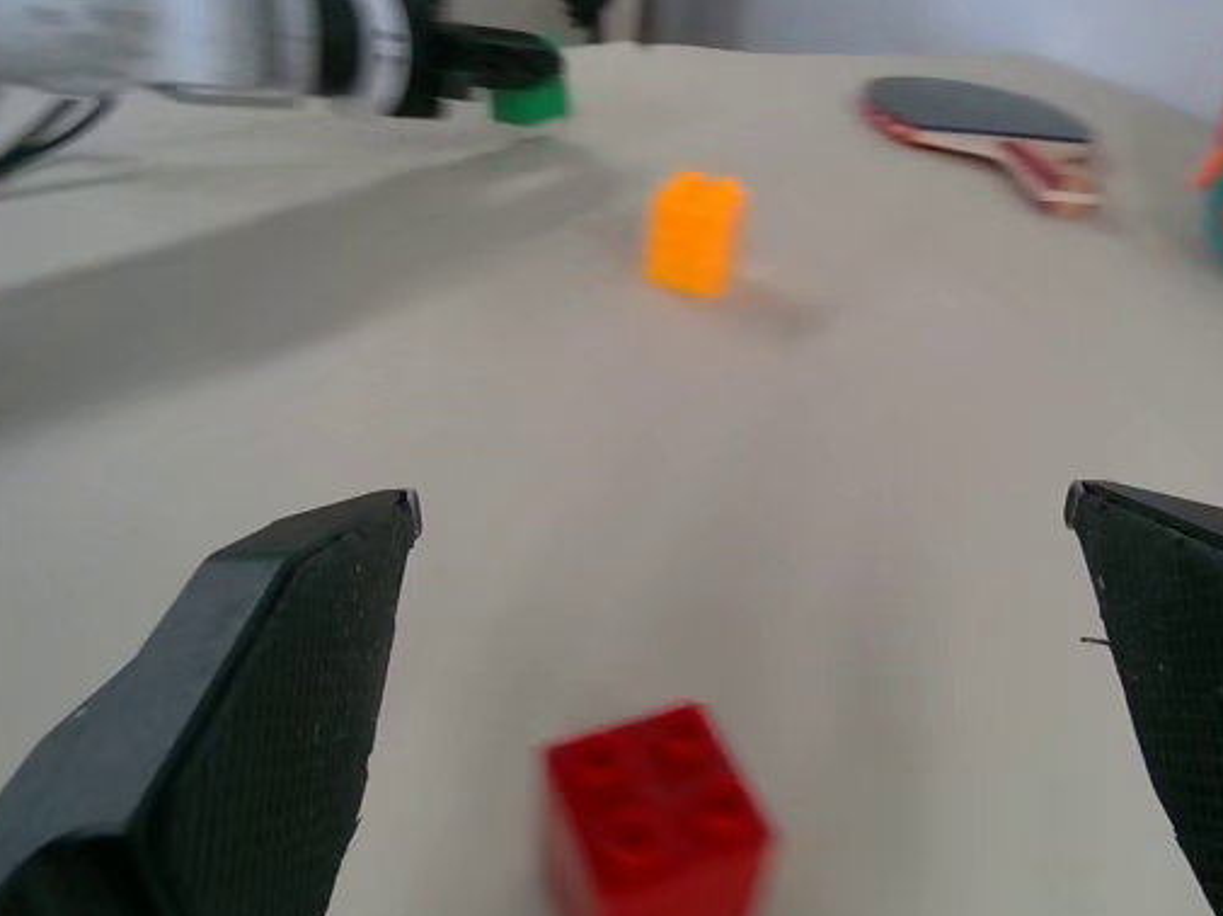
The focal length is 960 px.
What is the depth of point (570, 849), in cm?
15.4
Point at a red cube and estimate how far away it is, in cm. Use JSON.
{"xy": [657, 829], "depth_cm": 15.0}
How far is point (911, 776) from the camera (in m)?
0.209
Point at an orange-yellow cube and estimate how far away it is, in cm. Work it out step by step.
Location: (701, 212)
Edge pixels: (687, 293), (703, 175)
Span in pixels = sqrt((703 - 687)**2 + (293 - 175)**2) = 119 px
Physical span ~ 4.8 cm
Depth = focal length * physical span / span in pixels = 960 * 4.8 / 119 = 38.7 cm
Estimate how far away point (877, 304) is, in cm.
40.8
